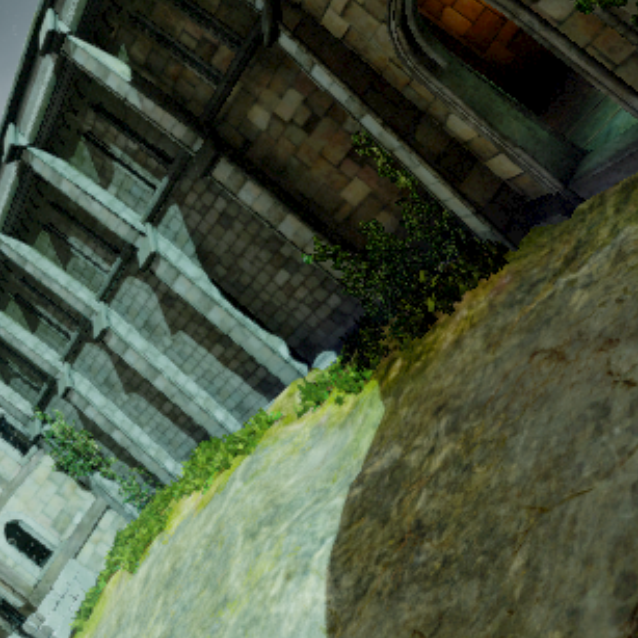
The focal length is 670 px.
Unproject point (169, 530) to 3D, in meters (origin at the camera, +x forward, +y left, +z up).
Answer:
(18.01, 4.01, -5.37)

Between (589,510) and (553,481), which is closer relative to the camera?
(589,510)

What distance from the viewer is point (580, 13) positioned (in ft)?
26.6

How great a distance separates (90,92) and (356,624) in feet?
40.4

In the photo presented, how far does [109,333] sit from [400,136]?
456 inches

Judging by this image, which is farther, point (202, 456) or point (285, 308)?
point (202, 456)

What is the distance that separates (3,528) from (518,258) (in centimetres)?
1943

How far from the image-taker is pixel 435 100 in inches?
406

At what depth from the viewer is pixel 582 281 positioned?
8.72 meters

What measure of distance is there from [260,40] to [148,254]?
6248 mm

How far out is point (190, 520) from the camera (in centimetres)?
1660

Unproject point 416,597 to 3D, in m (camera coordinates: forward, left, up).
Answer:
(7.31, -0.89, -2.67)

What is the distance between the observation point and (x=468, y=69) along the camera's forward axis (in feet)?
32.8

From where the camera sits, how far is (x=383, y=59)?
33.5 feet

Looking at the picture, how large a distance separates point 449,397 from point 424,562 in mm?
2595

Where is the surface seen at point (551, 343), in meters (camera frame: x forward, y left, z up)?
(8.22, -2.60, -0.20)

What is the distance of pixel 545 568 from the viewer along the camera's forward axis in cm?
610

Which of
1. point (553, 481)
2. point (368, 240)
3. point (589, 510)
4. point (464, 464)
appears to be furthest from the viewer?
point (368, 240)

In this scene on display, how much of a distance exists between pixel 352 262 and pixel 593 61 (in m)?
6.68

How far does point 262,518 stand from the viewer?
12.0 metres

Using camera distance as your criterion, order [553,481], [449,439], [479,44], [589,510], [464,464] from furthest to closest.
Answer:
[479,44], [449,439], [464,464], [553,481], [589,510]

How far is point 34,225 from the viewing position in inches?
712

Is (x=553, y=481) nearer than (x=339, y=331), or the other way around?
(x=553, y=481)
